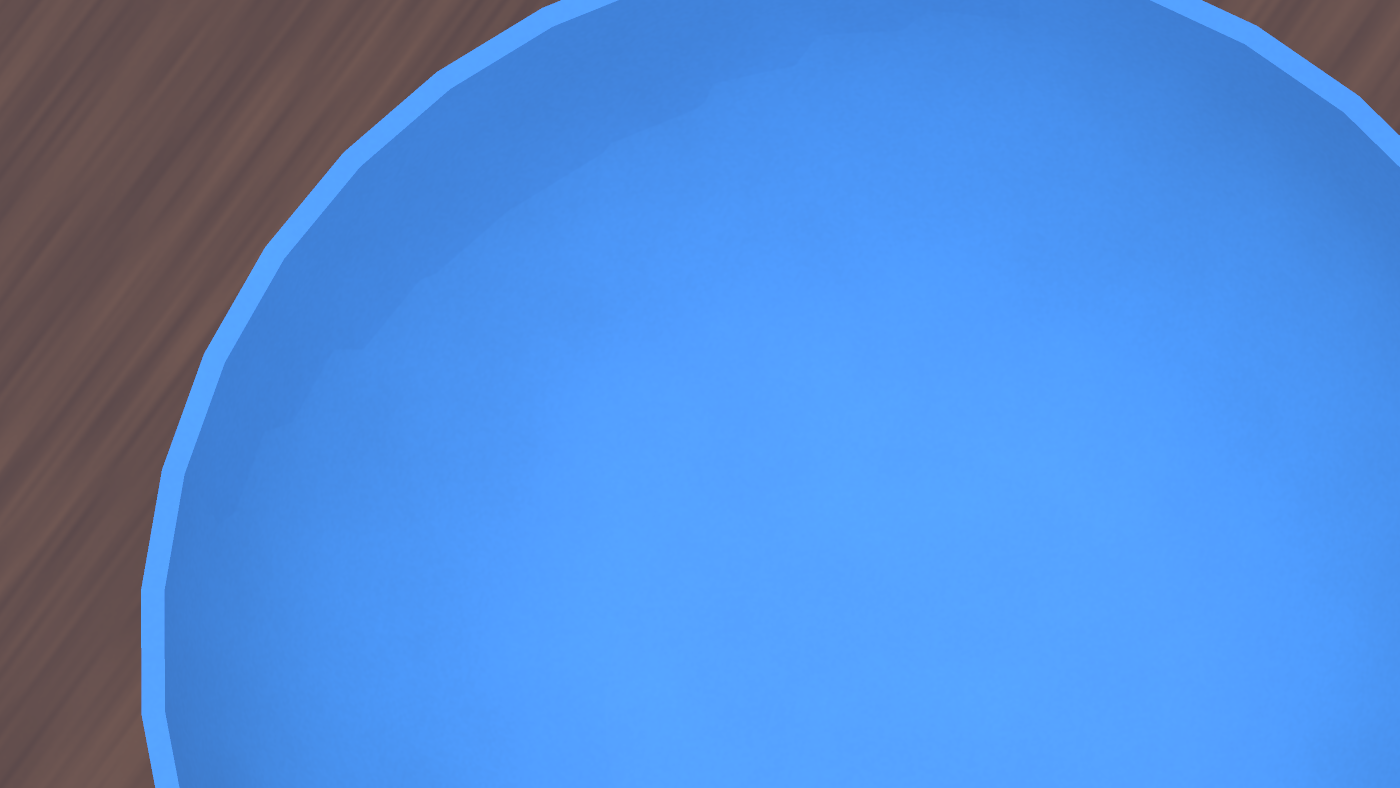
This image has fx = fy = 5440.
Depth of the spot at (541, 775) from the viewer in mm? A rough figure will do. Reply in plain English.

Roughly 733 millimetres.

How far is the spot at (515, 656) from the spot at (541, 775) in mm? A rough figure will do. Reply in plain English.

I get 17 millimetres.

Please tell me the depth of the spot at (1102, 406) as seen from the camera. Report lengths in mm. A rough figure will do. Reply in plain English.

Around 742 millimetres.

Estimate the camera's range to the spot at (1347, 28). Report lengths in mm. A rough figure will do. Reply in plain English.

764 millimetres from the camera.

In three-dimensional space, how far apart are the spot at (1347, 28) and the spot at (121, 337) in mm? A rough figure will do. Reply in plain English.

Estimated: 177 millimetres.

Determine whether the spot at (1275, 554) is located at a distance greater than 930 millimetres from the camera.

no

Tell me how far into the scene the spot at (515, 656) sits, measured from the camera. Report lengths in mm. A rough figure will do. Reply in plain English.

Around 737 millimetres.

